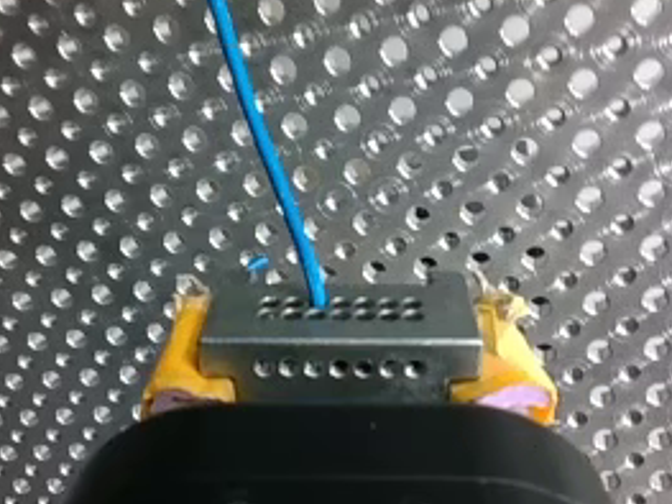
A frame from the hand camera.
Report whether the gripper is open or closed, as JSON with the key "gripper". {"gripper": "closed"}
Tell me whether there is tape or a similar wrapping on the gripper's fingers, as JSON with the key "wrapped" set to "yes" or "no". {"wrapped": "yes"}
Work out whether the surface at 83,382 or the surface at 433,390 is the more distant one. The surface at 83,382, I'd say.
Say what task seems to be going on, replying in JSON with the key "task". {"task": "inserting a cable into a hole in a perforated metal part"}
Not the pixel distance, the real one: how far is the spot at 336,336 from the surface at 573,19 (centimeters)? About 18 centimeters apart.
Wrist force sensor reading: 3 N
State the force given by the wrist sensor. 3 N
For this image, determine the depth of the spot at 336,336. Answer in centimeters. Looks like 12 centimeters.
